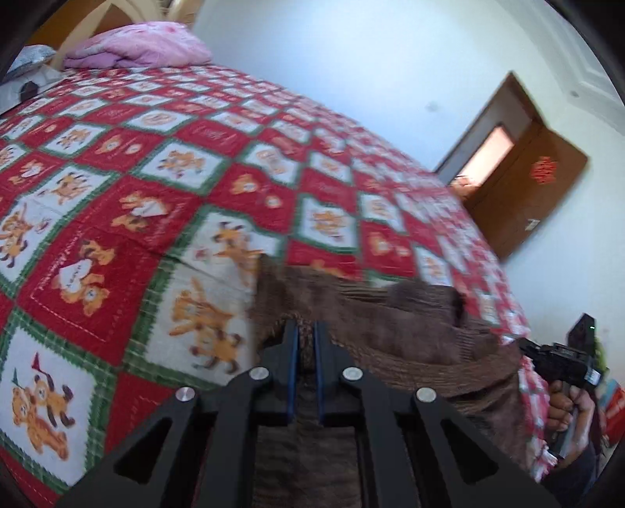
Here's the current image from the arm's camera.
Estimate the camera's range to the red patchwork bedspread at pixel (117,187). 161 mm
Let me know the depth of the brown knitted garment at pixel (398,332). 189 mm
Determine whether pixel (283,268) or pixel (454,325) is closer to the camera. Pixel (283,268)
Who is nearer to the camera, pixel (429,142) or pixel (138,276)? Pixel (138,276)
How far is the red patchwork bedspread at pixel (117,187) from the brown knitted garment at pixel (398,332)? 285 mm
